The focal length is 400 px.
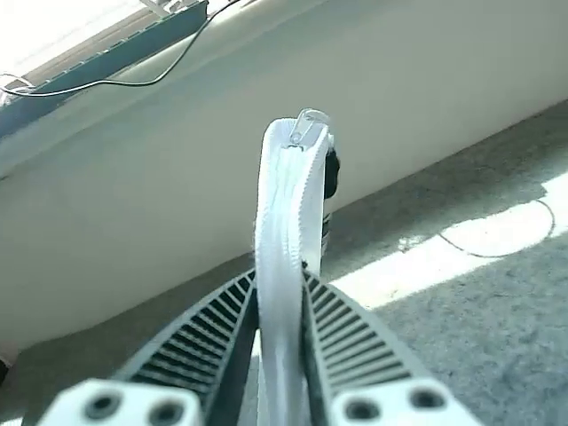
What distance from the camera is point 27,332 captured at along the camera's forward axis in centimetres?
57.5

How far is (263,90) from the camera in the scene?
463mm

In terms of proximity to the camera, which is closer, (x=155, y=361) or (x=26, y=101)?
(x=155, y=361)

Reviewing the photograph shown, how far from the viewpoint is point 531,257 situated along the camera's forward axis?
348mm

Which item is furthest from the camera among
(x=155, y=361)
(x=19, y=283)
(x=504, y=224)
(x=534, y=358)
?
(x=19, y=283)

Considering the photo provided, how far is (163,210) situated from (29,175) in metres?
0.155

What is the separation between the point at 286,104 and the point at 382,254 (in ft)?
0.677

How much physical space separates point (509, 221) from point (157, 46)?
1.292 ft

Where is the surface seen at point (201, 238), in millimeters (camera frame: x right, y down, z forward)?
(-110, 34, 542)

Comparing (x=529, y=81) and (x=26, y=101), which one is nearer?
(x=26, y=101)

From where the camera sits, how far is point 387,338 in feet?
0.304

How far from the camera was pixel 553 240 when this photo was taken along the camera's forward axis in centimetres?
35.1

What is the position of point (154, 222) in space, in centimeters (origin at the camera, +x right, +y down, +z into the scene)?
(-16.7, 1.2, 52.2)

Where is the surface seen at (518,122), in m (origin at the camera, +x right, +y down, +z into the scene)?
(0.308, -0.118, 0.527)

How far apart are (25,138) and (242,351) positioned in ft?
1.434

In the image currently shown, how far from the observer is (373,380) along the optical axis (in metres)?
0.081

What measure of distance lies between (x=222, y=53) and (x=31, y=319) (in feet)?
1.492

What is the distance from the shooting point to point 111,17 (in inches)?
31.92

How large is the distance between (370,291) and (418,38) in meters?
0.292

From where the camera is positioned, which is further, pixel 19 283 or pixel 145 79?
pixel 19 283

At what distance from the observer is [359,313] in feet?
0.335

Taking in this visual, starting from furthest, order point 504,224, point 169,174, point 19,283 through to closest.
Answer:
point 19,283
point 169,174
point 504,224

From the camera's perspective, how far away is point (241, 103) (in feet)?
1.528
